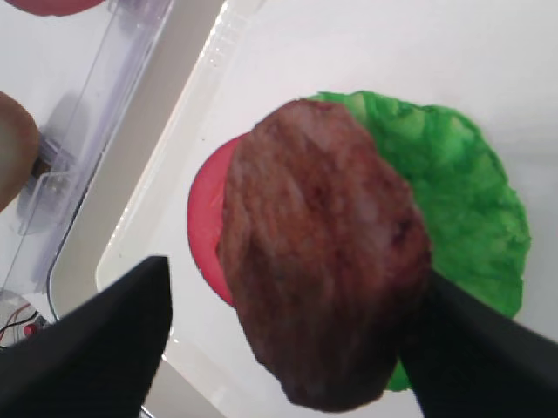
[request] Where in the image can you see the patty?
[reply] (327, 262)
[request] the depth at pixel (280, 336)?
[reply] 0.108 metres
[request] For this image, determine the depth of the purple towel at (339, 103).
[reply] I can't tell, because I don't see any purple towel.
